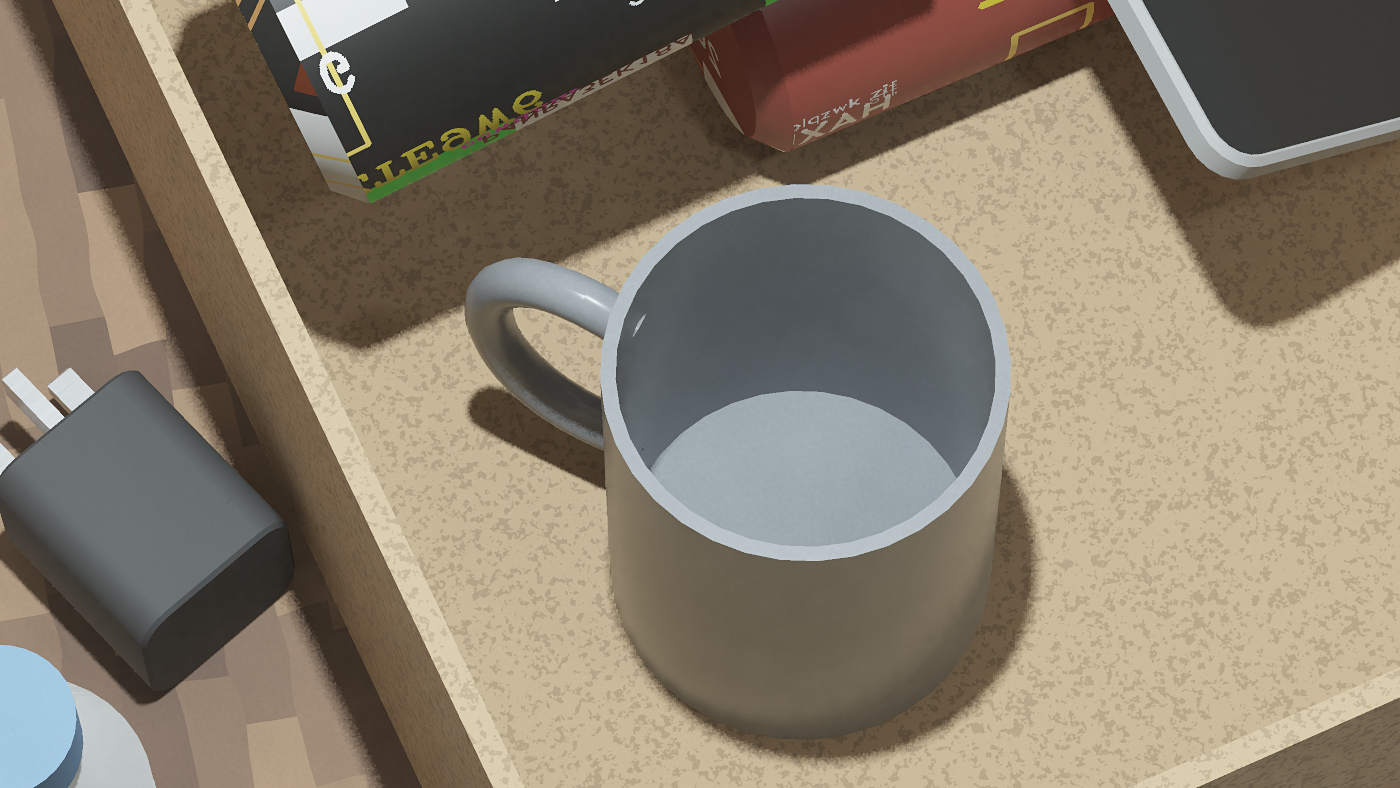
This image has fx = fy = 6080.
Operator: In this picture, how far from the camera is the mug at (784, 436) in m? Answer in JSON.
Robot: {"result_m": 1.28}
Operator: Give the 3D distance separating pixel (188, 621) and the mug at (784, 436). I need it in m. Answer in JSON.
Robot: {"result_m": 0.13}
Operator: Distance of pixel (1038, 288) relative to the plug at (140, 523) in m? Answer in JSON.
Robot: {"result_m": 0.20}
Operator: Where along the depth axis is the plug at (140, 523), counting from the camera in m? Answer in JSON.
Robot: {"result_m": 1.24}
Operator: Find the depth of pixel (193, 393). I need it in m. Answer in JSON.
Robot: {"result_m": 1.30}
Operator: How distant is pixel (193, 393) from pixel (835, 463) in m? Answer in JSON.
Robot: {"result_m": 0.14}
Operator: Depth reading at pixel (835, 463) in m? Answer in JSON.
Robot: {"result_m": 1.28}
